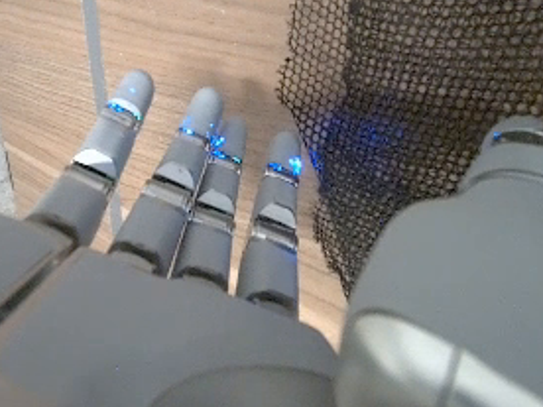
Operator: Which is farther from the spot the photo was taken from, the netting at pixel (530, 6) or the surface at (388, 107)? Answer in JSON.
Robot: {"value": "surface at (388, 107)"}
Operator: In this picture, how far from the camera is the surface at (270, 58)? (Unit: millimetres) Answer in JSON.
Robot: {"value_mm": 213}
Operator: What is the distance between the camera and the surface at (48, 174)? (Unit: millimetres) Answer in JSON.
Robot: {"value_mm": 424}
